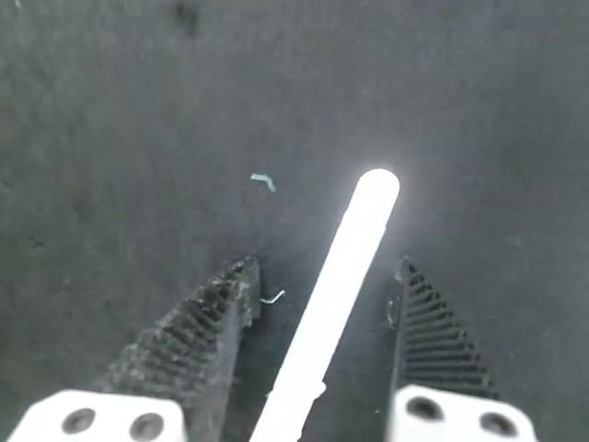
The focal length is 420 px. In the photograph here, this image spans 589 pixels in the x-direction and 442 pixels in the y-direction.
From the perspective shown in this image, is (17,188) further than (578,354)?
No

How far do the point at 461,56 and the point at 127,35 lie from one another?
0.326 ft

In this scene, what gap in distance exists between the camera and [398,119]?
0.424 feet

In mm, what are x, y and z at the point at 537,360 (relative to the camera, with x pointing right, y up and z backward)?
(85, -50, -144)

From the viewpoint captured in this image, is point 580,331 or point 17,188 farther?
point 580,331

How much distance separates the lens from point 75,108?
0.114m

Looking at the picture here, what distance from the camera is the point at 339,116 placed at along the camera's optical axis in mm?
126

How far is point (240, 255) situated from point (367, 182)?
44 millimetres

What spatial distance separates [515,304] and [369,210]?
0.206ft

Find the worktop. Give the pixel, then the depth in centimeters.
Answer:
(91, 139), 11.5 centimeters

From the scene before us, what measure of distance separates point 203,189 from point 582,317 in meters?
0.136

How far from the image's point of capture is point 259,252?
125 millimetres

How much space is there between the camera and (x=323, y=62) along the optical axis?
0.124m

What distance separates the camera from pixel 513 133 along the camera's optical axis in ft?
0.446

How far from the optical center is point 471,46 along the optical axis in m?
0.131

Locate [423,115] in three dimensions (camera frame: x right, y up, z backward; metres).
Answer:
(0.042, 0.031, -0.131)

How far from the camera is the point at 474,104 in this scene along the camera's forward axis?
0.437 ft
